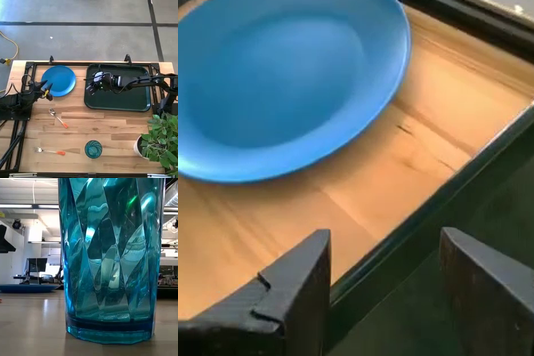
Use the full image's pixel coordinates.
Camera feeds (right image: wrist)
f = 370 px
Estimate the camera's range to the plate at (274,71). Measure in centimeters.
Close to 33.6 cm.

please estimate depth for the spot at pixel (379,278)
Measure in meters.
About 0.218 m.

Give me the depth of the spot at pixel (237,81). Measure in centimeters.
The camera is 33.8 cm from the spot at pixel (237,81).

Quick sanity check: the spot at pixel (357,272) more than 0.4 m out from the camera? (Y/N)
N

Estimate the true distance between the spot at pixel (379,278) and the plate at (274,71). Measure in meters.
Estimated: 0.214 m.

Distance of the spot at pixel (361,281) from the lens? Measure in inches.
I'd estimate 8.4 in.

